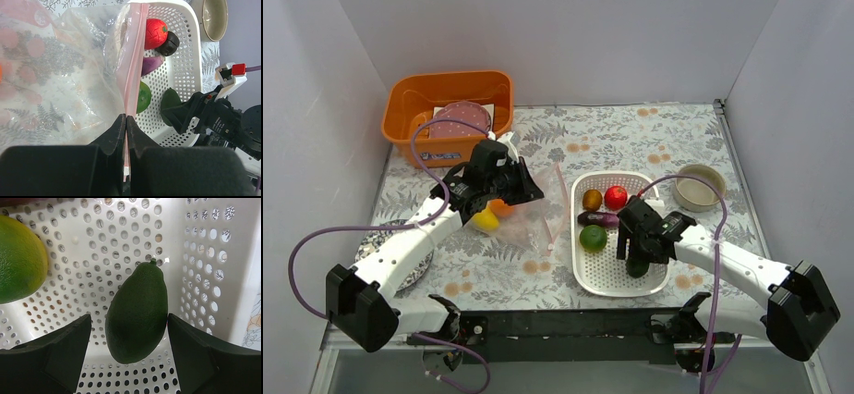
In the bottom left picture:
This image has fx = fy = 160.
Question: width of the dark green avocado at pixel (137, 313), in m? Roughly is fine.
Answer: 0.05

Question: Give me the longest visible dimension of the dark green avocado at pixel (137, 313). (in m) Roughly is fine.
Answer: 0.08

